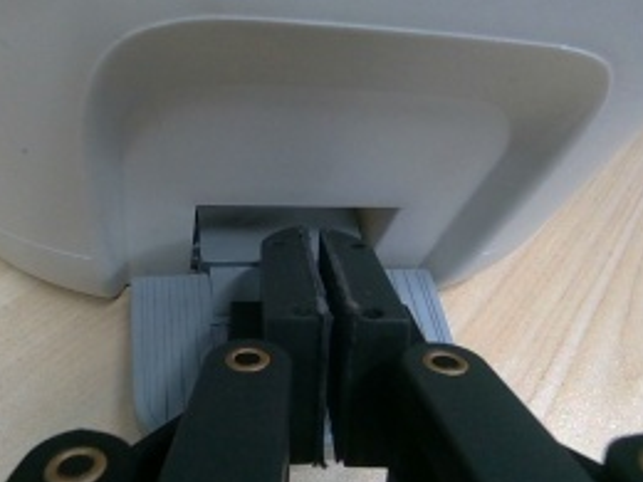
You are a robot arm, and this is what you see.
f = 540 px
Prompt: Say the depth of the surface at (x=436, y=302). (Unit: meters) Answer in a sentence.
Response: In this image, the depth of the surface at (x=436, y=302) is roughly 0.118m.

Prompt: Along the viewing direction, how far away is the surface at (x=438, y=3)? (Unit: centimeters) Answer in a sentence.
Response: The range from the camera to the surface at (x=438, y=3) is 6.3cm.

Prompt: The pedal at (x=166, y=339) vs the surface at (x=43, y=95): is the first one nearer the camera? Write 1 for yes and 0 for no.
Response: 0

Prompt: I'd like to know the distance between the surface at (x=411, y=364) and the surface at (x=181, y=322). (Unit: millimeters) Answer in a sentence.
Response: The distance separating the surface at (x=411, y=364) and the surface at (x=181, y=322) is roughly 43mm.

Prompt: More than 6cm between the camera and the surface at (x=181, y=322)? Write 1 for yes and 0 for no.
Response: 1

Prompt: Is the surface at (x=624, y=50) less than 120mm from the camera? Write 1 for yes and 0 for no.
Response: 1

